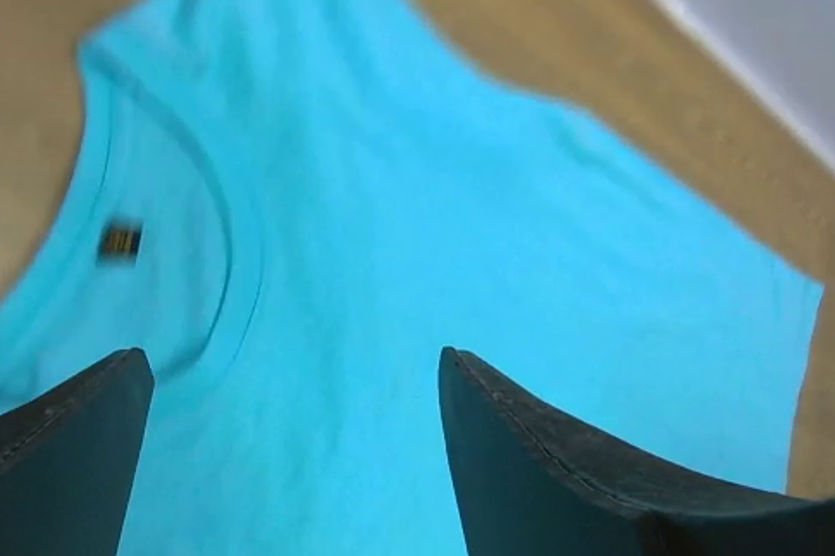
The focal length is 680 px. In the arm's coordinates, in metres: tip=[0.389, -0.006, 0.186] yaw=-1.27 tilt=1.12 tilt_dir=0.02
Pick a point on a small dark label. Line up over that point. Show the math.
Small dark label: pixel (121, 236)
Going straight down, the gripper lands at: (115, 377)
Offset right in the image ≈ -0.001 m
Offset up in the image ≈ 0.061 m
Image right, in the arm's axes = (cos(yaw), sin(yaw)) = (cos(-1.27), sin(-1.27)) = (0.296, -0.955)
Image up, in the arm's axes = (-sin(yaw), cos(yaw)) = (0.955, 0.296)
Move = offset right × image right + offset up × image up = -0.001 × (0.296, -0.955) + 0.061 × (0.955, 0.296) = (0.058, 0.019) m
Target = tip + move = (0.389, -0.006) + (0.058, 0.019) = (0.447, 0.013) m
Length of the move = √(0.058² + 0.019²) = 0.061 m
Already lined up (within 0.02 m)? 0.061 ≥ 0.02, so no
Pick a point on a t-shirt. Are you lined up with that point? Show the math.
T-shirt: pixel (327, 202)
Going straight down, the gripper lands at: (115, 377)
Offset right in the image ≈ 0.101 m
Offset up in the image ≈ 0.089 m
Image right, in the arm's axes = (cos(yaw), sin(yaw)) = (cos(-1.27), sin(-1.27)) = (0.296, -0.955)
Image up, in the arm's axes = (-sin(yaw), cos(yaw)) = (0.955, 0.296)
Move = offset right × image right + offset up × image up = 0.101 × (0.296, -0.955) + 0.089 × (0.955, 0.296) = (0.115, -0.070) m
Target = tip + move = (0.389, -0.006) + (0.115, -0.070) = (0.504, -0.076) m
Length of the move = √(0.115² + (-0.070)²) = 0.135 m
Lined up (within 0.02 m)? 0.135 ≥ 0.02, so no
